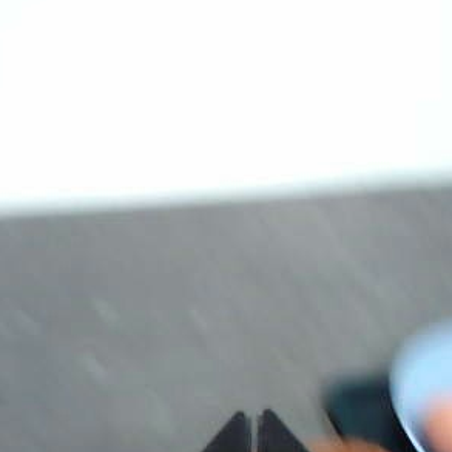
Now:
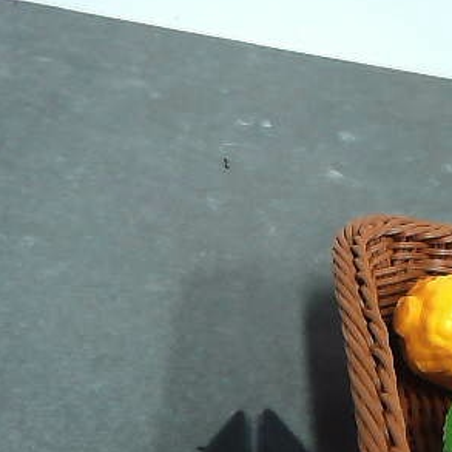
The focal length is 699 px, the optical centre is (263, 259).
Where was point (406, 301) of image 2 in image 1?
out of view
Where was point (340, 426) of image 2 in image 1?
out of view
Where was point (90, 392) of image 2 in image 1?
out of view
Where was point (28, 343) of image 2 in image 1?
out of view
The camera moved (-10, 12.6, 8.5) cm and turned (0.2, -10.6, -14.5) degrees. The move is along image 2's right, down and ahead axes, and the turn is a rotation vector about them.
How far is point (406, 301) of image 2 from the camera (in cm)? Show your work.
Match in image 1: out of view, so can't triangulate
Estimated depth ≈ 29.1 cm
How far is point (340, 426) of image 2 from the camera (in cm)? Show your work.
Match in image 1: out of view, so can't triangulate
Estimated depth ≈ 29.4 cm
